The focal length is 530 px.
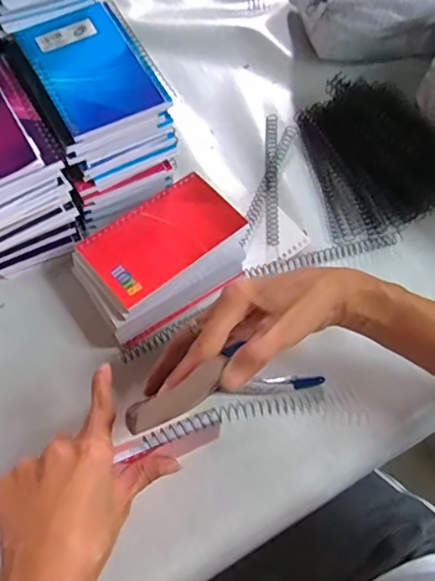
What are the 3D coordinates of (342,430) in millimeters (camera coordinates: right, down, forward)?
(105, 117, 434)

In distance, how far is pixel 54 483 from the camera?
0.309 metres

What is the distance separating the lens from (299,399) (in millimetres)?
437

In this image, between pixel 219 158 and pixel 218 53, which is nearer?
pixel 219 158

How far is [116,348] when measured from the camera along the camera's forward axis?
1.529ft

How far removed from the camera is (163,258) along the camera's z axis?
1.507ft

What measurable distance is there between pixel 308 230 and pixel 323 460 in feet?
0.727

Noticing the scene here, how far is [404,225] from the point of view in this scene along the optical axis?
0.524 metres

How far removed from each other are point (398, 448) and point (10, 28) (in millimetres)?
488

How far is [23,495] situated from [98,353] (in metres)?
0.169

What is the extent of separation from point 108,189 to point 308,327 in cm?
23.9

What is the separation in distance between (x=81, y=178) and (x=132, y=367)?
167mm

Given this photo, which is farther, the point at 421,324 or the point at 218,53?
the point at 218,53

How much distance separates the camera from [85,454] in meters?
0.320

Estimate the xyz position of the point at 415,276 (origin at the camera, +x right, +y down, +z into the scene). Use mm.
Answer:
(192, -13, 510)

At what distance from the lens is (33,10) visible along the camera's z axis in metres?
0.479

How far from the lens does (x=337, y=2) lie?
560 millimetres

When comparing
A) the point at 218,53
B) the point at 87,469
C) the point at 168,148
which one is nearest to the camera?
the point at 87,469

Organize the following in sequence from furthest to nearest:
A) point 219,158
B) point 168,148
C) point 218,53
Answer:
point 218,53 → point 219,158 → point 168,148

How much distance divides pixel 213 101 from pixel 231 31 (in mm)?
106

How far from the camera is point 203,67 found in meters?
0.643

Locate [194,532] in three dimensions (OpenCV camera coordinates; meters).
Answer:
(-0.018, 0.190, 0.404)

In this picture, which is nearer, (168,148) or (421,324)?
(421,324)
